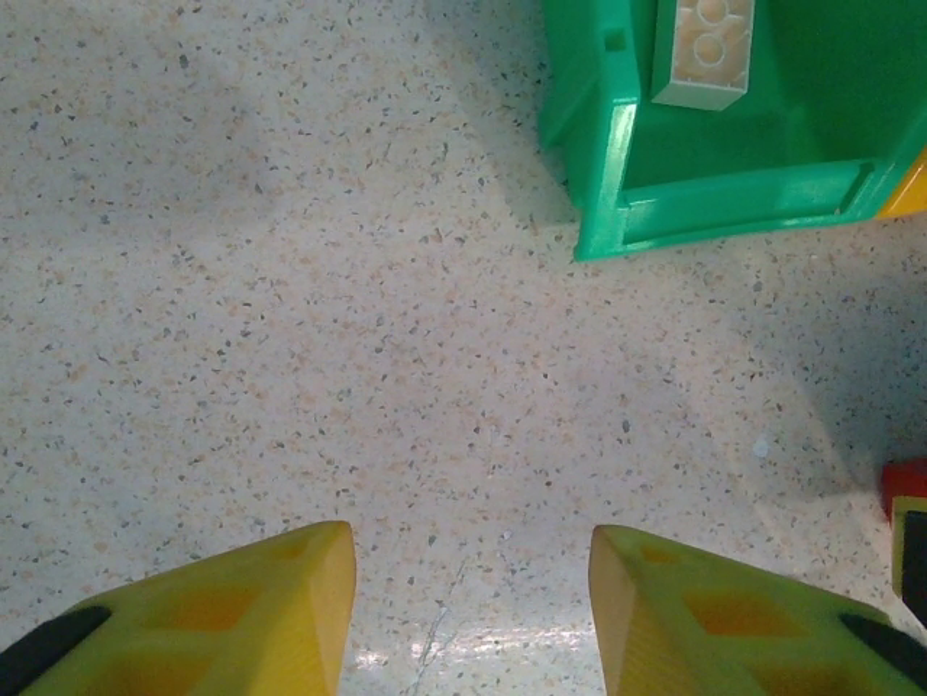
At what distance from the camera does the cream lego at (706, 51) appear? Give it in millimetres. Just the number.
218
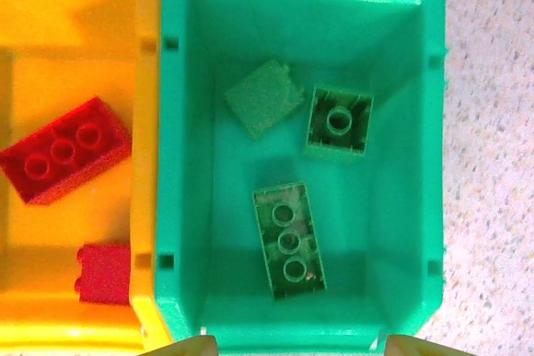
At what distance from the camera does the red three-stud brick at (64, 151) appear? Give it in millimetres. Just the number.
199
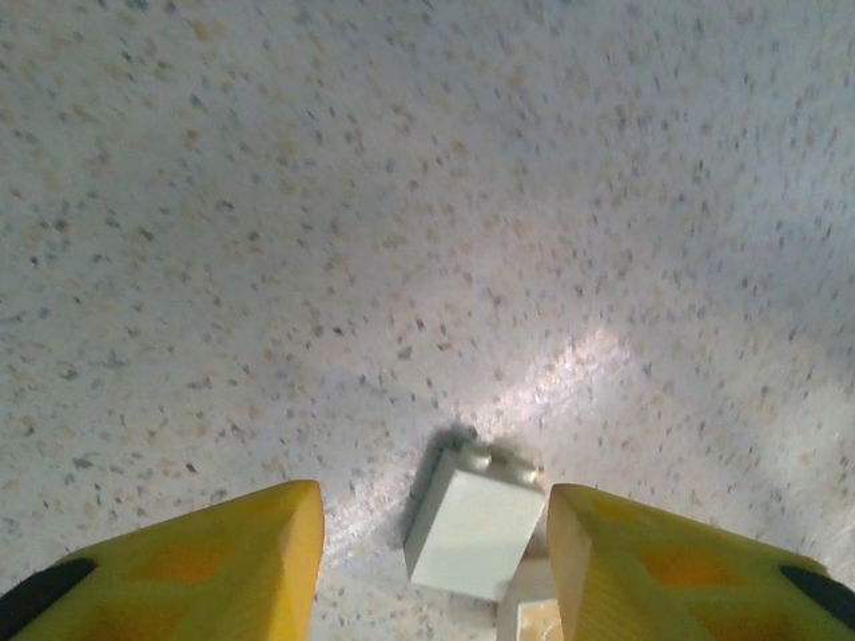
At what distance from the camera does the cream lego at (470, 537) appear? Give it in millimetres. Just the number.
155
